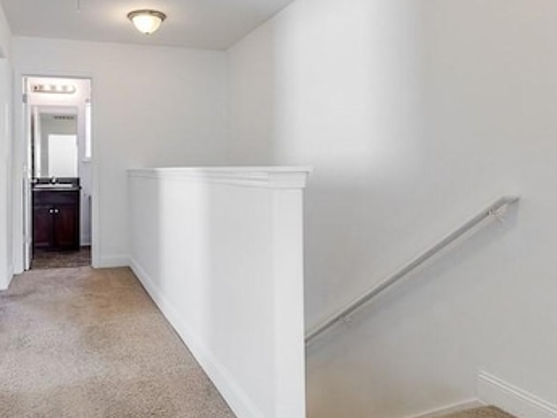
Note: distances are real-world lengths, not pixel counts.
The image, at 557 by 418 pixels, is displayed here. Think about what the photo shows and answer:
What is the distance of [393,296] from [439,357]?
15.8 inches

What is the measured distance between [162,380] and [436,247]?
1423mm

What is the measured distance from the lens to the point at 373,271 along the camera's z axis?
2895 millimetres

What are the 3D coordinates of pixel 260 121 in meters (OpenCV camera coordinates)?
(-0.19, -0.81, 4.34)

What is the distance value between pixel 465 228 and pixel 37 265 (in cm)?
417

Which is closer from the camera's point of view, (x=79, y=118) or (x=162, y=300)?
(x=162, y=300)

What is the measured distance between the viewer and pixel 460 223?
7.58ft

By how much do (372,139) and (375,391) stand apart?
145 cm

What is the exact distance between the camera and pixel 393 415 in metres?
2.69

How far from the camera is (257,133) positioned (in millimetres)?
4411

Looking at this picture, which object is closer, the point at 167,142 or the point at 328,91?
the point at 328,91

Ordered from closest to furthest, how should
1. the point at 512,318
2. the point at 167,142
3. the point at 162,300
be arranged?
the point at 512,318 < the point at 162,300 < the point at 167,142

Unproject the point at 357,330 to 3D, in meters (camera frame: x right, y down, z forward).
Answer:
(0.45, 0.73, 3.04)

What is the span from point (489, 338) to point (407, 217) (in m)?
0.69

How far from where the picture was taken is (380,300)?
9.32 ft

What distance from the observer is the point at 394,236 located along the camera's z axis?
2.73 metres

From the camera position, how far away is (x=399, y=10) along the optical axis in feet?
8.70

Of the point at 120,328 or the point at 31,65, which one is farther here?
the point at 31,65

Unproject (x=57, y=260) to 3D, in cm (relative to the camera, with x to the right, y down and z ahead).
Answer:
(-250, 59, 494)

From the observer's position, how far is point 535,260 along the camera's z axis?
2044mm

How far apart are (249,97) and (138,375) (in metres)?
3.06

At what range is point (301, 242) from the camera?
1.61m

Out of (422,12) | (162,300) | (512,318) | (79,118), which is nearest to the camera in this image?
(512,318)
